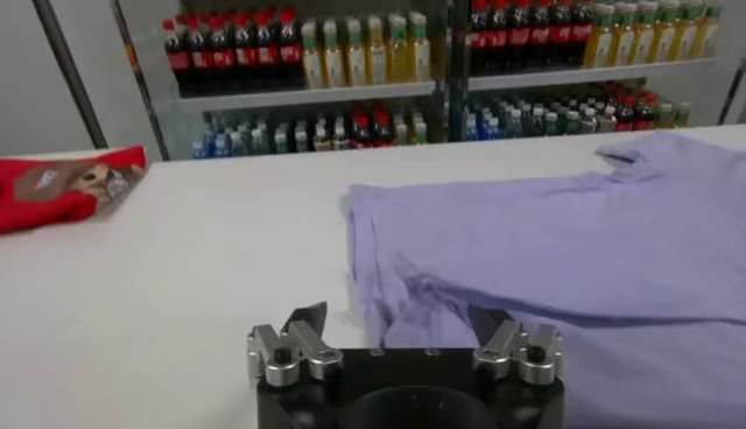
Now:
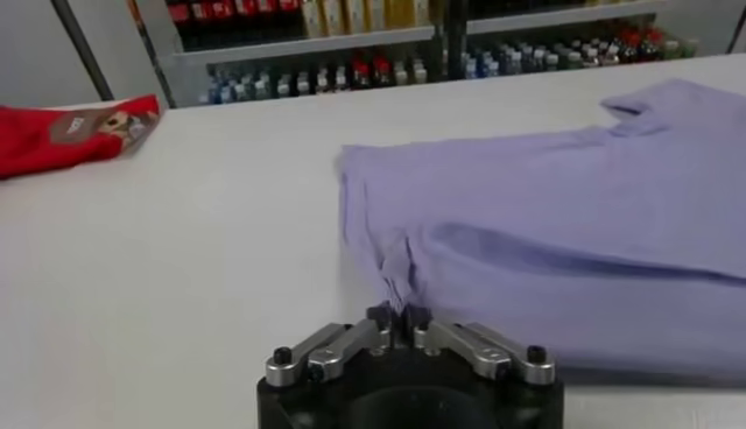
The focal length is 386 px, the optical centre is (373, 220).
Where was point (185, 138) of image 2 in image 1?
[172, 196]
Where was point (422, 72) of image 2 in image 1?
[422, 126]
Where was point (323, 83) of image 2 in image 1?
[321, 133]
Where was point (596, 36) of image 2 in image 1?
[592, 96]
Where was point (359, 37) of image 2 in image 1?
[360, 90]
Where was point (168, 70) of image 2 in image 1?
[162, 115]
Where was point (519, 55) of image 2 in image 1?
[518, 112]
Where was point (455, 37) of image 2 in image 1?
[456, 93]
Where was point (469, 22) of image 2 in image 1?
[470, 79]
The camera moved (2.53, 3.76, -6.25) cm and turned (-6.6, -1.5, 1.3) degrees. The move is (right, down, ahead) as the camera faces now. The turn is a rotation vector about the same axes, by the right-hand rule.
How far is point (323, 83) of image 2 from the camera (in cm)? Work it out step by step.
In image 1: (321, 133)
Lens distortion: small
With the camera's turn undone = (321, 133) rotated by (6.6, 1.5, -1.3) degrees = (327, 86)
Disparity in x = 327 - 323 = 4 px, too small to triangulate
Estimated depth ≈ 139.1 cm
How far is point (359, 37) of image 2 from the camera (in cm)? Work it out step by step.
In image 1: (360, 90)
Lens distortion: small
With the camera's turn undone = (360, 90) rotated by (6.6, 1.5, -1.3) degrees = (366, 39)
Disparity in x = 366 - 359 = 7 px, too small to triangulate
Estimated depth ≈ 127.6 cm
